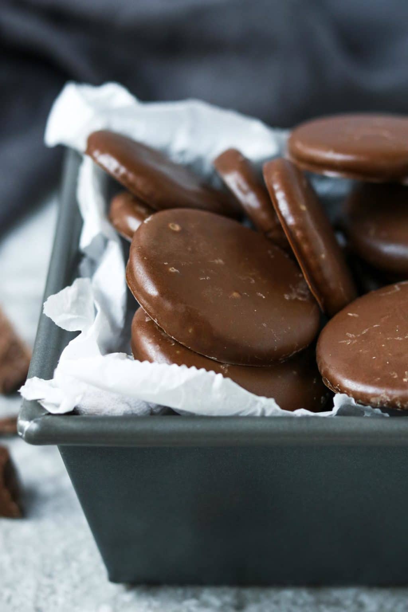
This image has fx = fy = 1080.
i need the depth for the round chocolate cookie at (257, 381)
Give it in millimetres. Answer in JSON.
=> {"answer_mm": 334}
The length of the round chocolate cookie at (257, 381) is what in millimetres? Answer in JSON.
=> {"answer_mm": 63}
